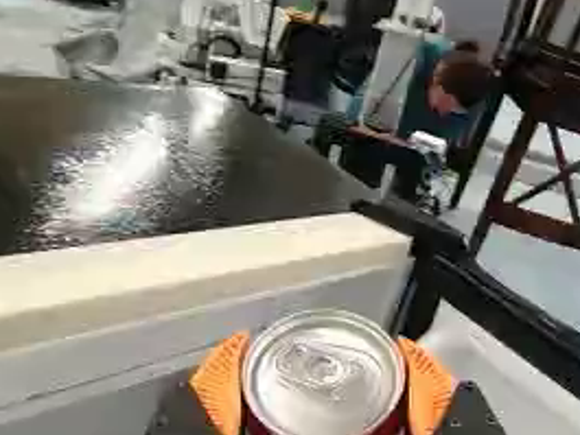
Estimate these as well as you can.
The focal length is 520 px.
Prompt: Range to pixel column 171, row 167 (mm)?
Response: 438 mm

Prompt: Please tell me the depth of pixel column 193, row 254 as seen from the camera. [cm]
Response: 32.5 cm

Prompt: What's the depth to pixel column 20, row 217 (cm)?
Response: 32.5 cm

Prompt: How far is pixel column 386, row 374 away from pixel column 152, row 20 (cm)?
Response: 321.8 cm

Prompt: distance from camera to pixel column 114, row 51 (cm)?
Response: 349.1 cm

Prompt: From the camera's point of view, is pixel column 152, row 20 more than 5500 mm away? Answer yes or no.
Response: no

